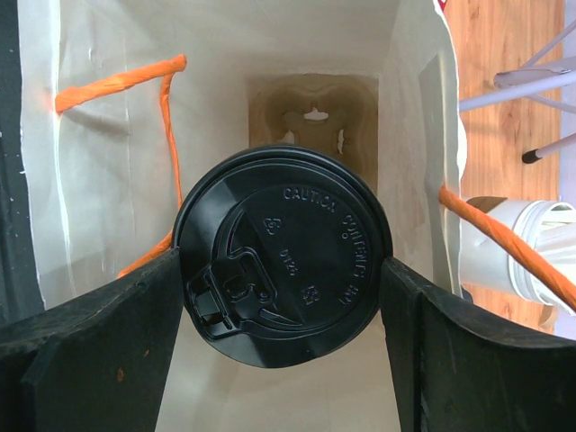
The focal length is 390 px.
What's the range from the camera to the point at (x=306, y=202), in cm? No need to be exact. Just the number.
13
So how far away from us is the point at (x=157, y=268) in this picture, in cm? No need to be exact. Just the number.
12
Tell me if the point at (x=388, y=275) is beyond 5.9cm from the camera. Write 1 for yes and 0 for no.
1
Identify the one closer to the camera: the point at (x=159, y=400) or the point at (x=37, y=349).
point at (x=37, y=349)
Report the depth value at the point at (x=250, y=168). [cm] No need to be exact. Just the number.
13
